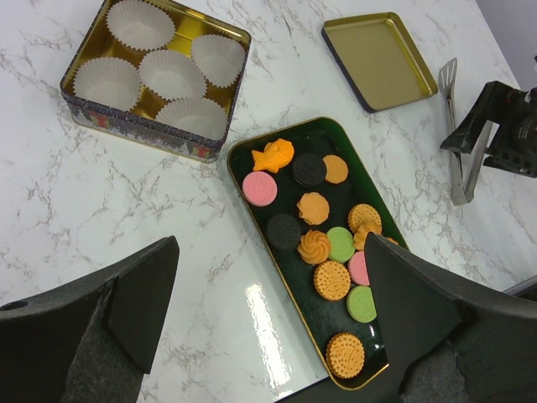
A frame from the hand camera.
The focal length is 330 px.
From the camera, how far is the pink cookie located at (260, 188)?
=> Roughly 405 millimeters from the viewpoint.
Edge to edge, how wide is the paper cup located at (219, 56)?
=> Probably around 63 millimeters.
Is the pink cookie located at (260, 188) small enough across to fit a 60 millimeters opening? Return a boolean.
=> true
Estimate the real-world distance between the pink cookie located at (260, 188) and the round orange cookie located at (346, 354).
=> My estimate is 218 millimeters.
